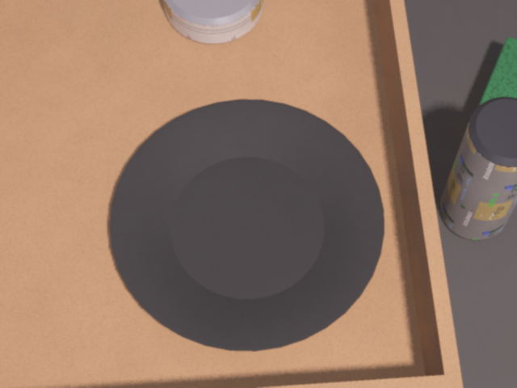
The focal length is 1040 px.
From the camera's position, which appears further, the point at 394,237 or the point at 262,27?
the point at 262,27

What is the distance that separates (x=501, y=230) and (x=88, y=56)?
364mm

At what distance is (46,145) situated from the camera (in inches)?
32.82

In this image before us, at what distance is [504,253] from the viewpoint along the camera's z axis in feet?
2.610

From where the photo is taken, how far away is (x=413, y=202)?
75.7cm

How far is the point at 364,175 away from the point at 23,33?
1.030 feet

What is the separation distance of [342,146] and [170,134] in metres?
0.136

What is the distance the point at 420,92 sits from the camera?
85.6 centimetres

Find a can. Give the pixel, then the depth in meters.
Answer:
(484, 173), 0.700 meters

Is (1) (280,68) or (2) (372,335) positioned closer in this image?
(2) (372,335)

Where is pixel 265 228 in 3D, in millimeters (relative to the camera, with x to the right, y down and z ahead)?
(5, 26, 798)

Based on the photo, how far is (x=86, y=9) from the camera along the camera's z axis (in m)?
0.889

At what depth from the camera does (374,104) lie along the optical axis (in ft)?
2.781

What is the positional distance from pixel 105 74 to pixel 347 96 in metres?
0.201

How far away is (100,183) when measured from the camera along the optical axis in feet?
2.688

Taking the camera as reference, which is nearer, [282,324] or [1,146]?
[282,324]

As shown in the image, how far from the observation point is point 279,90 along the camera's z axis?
85.4 centimetres

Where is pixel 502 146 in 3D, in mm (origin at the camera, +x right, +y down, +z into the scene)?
(160, -31, 683)
